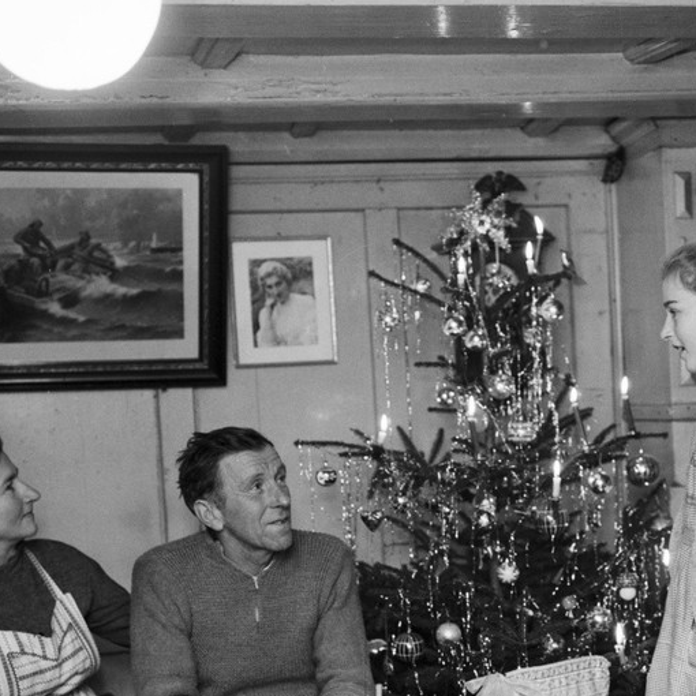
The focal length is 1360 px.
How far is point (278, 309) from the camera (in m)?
3.840
